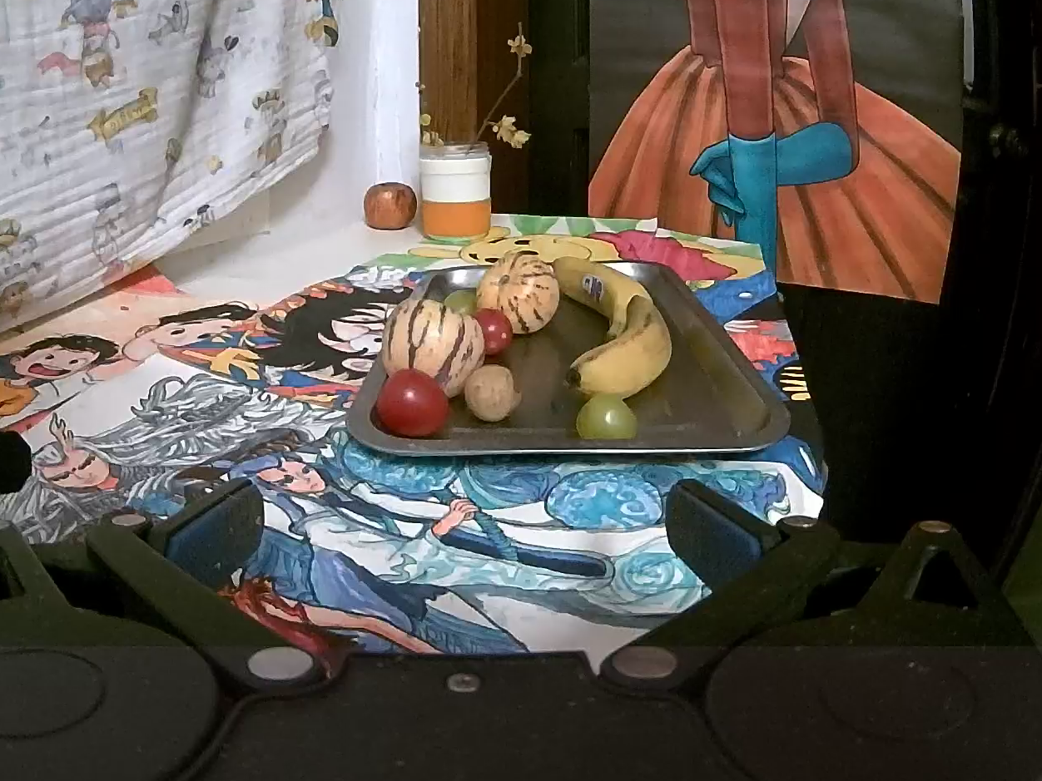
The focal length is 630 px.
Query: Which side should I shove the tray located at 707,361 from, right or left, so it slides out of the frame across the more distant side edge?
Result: right
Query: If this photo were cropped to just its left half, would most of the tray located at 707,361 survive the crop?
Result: no
